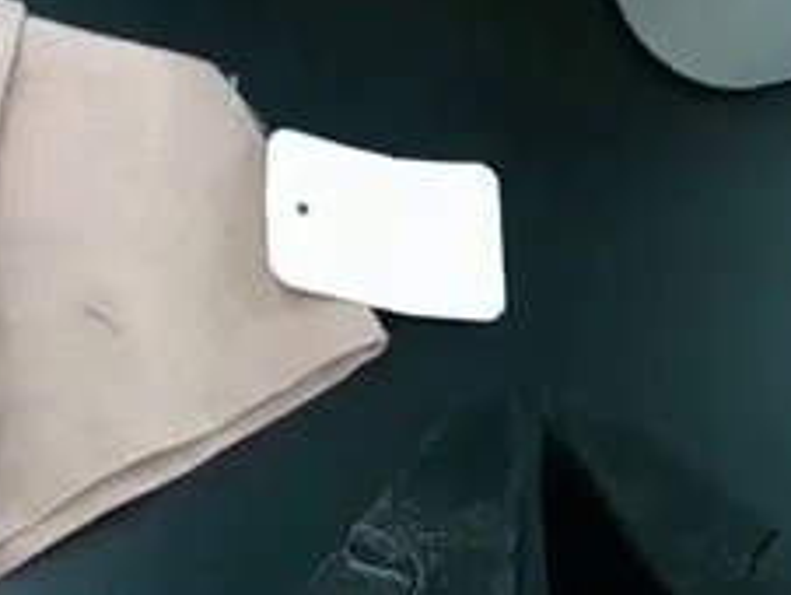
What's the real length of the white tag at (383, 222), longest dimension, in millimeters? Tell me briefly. I'd put the white tag at (383, 222) at 48 millimetres.
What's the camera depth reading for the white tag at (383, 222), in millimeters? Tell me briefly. It's roughly 226 millimetres from the lens.
